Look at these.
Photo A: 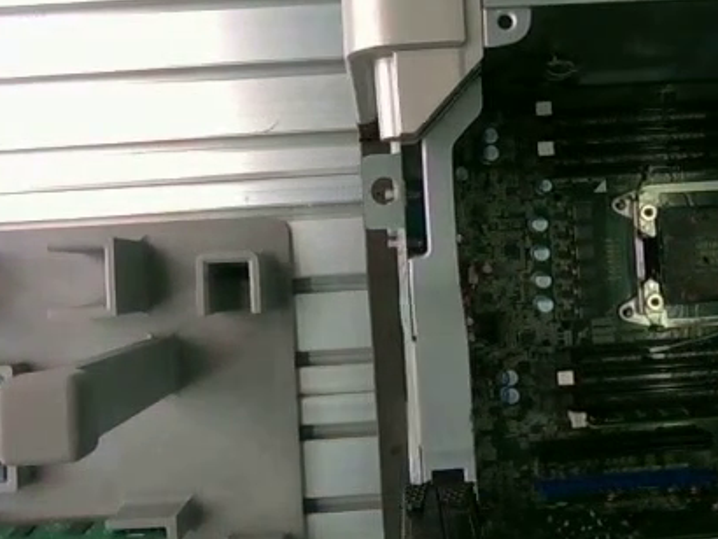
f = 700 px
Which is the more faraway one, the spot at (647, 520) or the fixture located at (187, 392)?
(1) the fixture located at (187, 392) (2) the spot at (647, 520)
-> 1
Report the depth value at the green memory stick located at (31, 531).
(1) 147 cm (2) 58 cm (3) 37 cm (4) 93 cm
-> 3
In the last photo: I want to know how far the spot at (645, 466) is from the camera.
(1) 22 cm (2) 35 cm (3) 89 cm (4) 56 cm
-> 2
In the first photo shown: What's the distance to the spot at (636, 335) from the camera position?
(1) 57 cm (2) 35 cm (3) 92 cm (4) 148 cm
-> 2
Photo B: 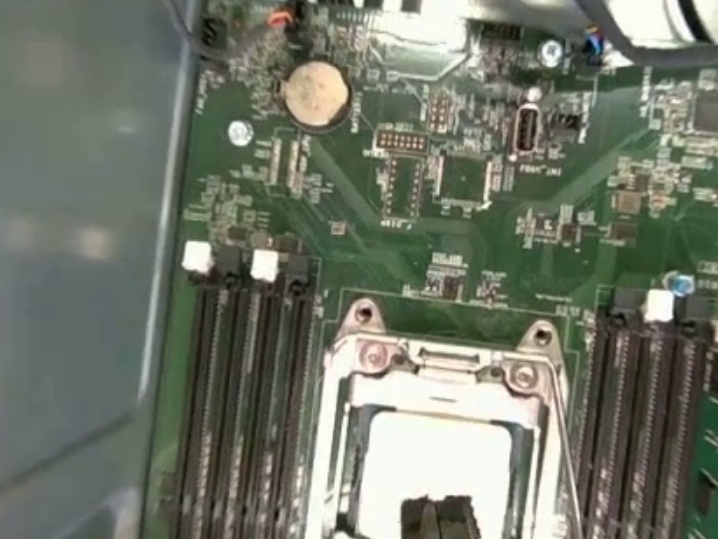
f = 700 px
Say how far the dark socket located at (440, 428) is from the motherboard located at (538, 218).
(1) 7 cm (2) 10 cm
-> 1
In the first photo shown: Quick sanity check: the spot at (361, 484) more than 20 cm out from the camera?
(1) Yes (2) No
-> 1
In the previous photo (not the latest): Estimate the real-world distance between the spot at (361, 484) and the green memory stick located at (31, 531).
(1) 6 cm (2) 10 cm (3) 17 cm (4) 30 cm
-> 3
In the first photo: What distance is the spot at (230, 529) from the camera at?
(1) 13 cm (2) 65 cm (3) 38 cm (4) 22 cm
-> 3
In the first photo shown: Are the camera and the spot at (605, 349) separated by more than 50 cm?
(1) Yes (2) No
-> 2
